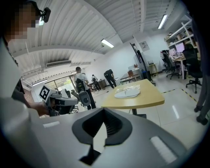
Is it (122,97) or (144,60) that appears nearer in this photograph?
(122,97)

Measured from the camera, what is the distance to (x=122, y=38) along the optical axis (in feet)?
8.375

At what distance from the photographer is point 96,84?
4617mm

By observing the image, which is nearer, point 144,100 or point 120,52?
point 144,100

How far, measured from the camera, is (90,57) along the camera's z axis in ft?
13.266

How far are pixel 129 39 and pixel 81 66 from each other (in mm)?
5211

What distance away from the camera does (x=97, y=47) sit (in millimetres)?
2771

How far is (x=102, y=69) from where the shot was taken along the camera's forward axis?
4.708 m

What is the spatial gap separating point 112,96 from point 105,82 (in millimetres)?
4308

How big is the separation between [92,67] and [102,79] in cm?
168.4

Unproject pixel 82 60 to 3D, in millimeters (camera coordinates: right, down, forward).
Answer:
(-1957, -1989, 3977)

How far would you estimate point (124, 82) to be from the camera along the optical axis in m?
3.813

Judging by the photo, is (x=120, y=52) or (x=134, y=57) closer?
(x=134, y=57)

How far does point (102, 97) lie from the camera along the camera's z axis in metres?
2.844

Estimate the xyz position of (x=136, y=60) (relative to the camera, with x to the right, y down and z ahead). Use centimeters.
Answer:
(194.7, -138.0, 250.0)

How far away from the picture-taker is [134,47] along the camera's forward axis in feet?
8.794

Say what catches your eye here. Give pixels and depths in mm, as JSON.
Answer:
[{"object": "slipper", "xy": [127, 93], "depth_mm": 554}]

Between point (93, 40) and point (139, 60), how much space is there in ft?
8.086
